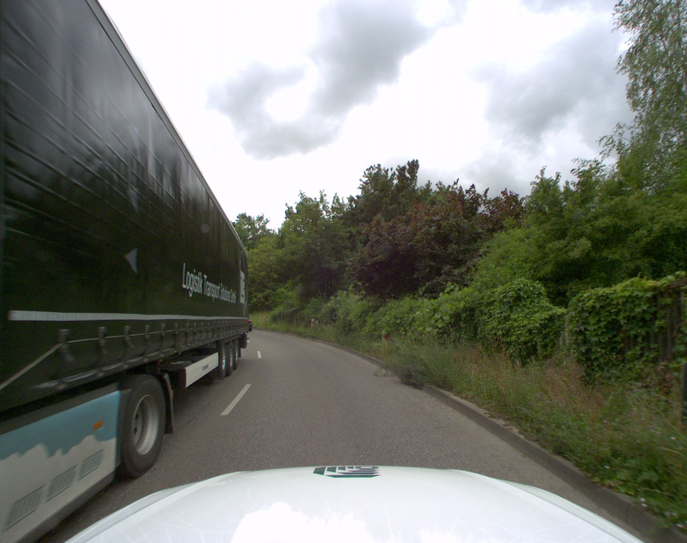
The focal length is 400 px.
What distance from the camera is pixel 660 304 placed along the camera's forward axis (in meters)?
4.37

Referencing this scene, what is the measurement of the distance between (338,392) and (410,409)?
6.27 feet

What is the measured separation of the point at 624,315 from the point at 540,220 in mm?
3708

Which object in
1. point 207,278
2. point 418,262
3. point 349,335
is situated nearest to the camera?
point 207,278

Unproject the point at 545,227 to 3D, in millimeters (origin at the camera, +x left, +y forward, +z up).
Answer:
(-3943, 7922, 811)

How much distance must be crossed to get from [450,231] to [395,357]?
513cm

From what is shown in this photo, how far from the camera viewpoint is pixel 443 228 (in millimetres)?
12700

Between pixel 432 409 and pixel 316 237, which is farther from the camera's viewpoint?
pixel 316 237

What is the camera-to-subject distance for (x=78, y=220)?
2677mm

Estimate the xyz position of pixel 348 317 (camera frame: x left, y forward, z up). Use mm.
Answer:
(-286, 20244, -2383)

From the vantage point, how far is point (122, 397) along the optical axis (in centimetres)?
317

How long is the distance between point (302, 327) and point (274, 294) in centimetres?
2246

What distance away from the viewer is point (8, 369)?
214 cm

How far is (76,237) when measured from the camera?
2.72m

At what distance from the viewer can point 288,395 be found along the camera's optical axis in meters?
7.87

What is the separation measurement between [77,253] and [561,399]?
15.8 ft

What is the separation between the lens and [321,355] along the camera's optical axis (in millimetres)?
15815

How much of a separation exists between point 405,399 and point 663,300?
4.24 metres

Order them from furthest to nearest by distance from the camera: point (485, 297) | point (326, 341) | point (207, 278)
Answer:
1. point (326, 341)
2. point (485, 297)
3. point (207, 278)

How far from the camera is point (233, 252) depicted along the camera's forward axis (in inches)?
429

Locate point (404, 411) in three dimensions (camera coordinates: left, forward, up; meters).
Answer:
(-0.99, 6.27, -2.25)

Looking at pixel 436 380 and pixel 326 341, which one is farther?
pixel 326 341

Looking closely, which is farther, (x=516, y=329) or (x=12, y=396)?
(x=516, y=329)
